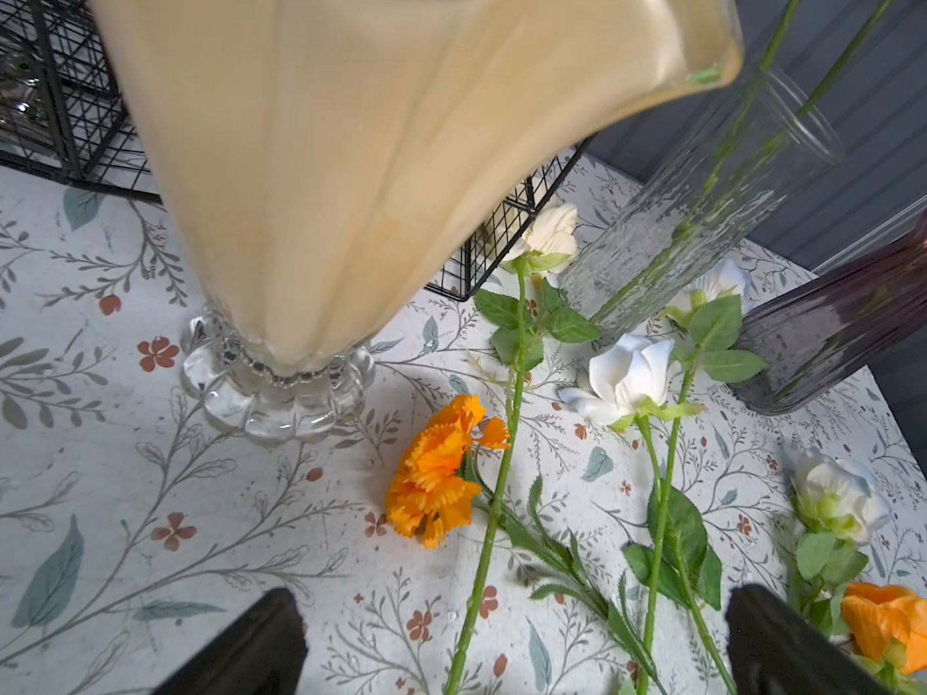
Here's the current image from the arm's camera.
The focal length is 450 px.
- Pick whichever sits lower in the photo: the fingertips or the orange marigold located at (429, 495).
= The fingertips.
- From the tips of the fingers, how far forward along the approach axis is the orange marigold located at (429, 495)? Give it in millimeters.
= 96
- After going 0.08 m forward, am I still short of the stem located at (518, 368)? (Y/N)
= Y.
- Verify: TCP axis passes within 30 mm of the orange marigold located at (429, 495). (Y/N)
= N.
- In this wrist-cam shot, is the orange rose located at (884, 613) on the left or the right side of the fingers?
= right
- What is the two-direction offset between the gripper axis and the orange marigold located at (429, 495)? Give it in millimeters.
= 38 to the left and 60 down
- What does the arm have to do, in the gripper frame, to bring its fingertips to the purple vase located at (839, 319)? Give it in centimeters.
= 28.3 to the right, 5.8 down and 29.2 forward
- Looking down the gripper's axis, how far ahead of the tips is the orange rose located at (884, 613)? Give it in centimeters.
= 15.7
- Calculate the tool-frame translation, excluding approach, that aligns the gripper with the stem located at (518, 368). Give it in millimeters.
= 5 to the right and 51 down
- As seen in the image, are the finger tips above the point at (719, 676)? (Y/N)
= Y.
